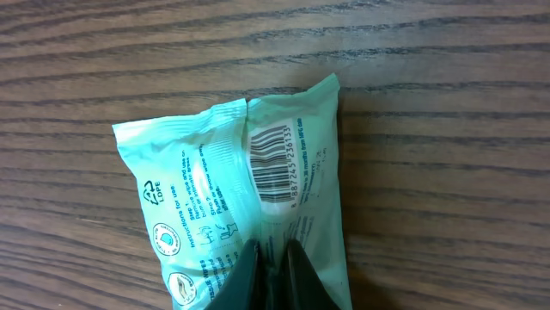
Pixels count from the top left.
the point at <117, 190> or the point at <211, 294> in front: the point at <211, 294>
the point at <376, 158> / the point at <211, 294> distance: 7.7 cm
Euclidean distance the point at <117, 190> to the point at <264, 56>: 8.6 cm
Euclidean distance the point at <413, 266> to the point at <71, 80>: 15.9 cm
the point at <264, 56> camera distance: 10.3 cm
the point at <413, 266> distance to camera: 10.4 cm
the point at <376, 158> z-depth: 10.1 cm
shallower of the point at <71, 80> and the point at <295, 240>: the point at <295, 240>
